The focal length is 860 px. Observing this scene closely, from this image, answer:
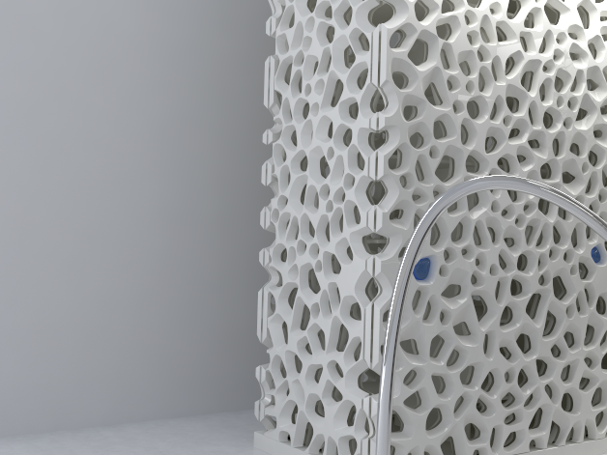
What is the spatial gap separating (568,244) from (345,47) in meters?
1.88

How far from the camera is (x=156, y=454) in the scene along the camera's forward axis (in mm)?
5336

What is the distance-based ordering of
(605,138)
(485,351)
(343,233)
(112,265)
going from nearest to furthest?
(343,233), (485,351), (605,138), (112,265)

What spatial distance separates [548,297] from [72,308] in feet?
10.4

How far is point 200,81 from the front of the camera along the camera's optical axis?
6440 millimetres

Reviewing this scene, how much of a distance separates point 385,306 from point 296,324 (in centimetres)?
86

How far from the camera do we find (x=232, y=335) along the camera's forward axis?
662 centimetres

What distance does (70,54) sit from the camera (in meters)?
5.89

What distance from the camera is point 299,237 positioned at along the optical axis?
518 centimetres

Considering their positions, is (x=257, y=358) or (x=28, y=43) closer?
(x=28, y=43)

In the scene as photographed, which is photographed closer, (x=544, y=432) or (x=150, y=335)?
(x=544, y=432)

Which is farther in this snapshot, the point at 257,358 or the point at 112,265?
the point at 257,358

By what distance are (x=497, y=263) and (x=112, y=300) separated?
2.72 m

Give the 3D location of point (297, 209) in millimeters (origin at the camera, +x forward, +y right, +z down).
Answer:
(5233, -38, -112)

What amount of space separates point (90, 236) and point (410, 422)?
264 centimetres

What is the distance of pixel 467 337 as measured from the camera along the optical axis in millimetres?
4932

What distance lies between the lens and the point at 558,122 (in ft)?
17.5

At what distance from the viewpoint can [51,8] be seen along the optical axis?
582cm

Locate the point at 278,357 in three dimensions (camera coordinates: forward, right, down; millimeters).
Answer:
(5385, -153, 816)

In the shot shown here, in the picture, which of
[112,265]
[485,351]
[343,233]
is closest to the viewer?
[343,233]

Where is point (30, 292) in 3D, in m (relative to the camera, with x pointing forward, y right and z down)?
(5.77, -1.82, 0.43)

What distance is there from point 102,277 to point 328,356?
1.96 m

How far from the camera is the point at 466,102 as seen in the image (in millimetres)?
4849
